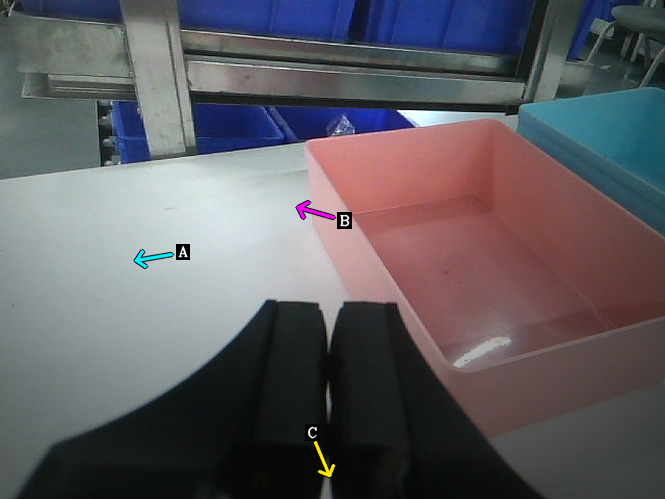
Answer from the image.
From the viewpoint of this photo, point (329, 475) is 0.08 m away.
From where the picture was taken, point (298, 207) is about 0.58 m away.
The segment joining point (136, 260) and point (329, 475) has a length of 0.45 m.
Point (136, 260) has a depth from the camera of 0.49 m.
